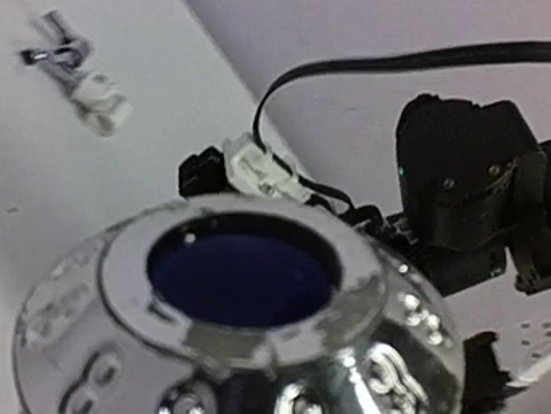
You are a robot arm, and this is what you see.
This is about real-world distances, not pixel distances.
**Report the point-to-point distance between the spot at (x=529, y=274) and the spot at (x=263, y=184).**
Roughly 0.170 meters.

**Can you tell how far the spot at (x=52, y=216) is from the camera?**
Roughly 0.432 meters.

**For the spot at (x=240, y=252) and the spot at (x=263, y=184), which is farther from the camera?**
The spot at (x=263, y=184).

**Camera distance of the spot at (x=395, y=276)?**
Roughly 0.065 meters.

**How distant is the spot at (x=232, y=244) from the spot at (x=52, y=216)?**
Roughly 0.411 meters.

